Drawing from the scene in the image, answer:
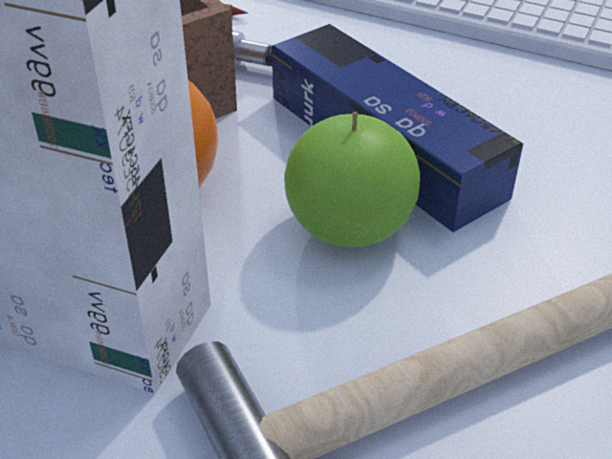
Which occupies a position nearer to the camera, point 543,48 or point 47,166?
point 47,166

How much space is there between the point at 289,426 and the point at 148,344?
2.89 inches

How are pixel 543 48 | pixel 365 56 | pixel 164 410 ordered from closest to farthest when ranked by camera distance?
pixel 164 410, pixel 365 56, pixel 543 48

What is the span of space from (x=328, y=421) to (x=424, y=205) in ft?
0.576

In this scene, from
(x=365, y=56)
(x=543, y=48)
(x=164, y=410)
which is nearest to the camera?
(x=164, y=410)

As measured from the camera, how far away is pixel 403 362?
0.384 meters

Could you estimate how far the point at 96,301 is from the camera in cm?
36.8

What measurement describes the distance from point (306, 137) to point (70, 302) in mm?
152

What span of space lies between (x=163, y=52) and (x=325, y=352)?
0.171 metres

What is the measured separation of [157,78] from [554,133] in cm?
32.0

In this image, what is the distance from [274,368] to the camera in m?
0.412

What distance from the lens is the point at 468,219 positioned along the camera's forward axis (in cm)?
48.7

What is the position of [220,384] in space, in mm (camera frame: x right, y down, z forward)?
(-37, 68, 371)

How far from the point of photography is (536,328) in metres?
0.399

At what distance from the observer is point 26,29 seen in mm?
282

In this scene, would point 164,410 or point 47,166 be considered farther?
point 164,410

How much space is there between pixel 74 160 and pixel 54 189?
0.070ft

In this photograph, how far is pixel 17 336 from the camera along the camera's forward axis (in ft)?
1.346

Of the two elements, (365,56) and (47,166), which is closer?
(47,166)

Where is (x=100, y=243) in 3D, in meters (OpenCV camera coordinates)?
(-0.082, 0.006, 0.341)

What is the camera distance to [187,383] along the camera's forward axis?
1.248 ft

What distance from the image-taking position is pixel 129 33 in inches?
11.74

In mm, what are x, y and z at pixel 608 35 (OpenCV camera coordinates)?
(220, -141, 621)
